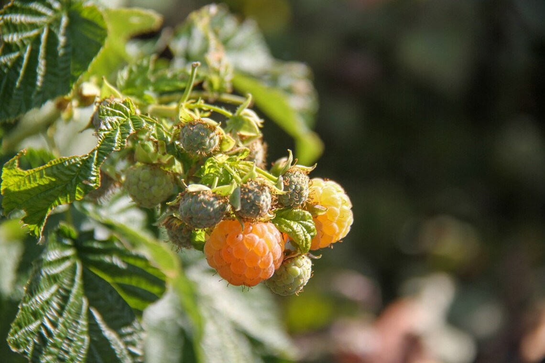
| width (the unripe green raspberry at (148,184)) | 1.2 cm |
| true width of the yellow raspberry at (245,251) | 1.8 cm |
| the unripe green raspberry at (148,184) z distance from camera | 21.6 cm |
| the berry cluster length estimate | 5.2 cm |
